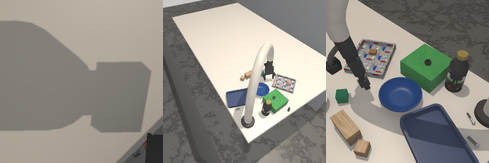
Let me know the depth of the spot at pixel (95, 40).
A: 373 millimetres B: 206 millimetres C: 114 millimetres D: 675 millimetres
C

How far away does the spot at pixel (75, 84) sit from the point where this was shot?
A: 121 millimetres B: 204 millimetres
A

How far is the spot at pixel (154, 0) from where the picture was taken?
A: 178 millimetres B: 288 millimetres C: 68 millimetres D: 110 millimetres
D

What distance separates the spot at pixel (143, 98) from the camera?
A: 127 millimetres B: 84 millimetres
A

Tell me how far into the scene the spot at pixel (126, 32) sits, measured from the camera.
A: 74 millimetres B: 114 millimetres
B

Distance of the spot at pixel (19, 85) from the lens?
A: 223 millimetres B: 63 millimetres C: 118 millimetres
C

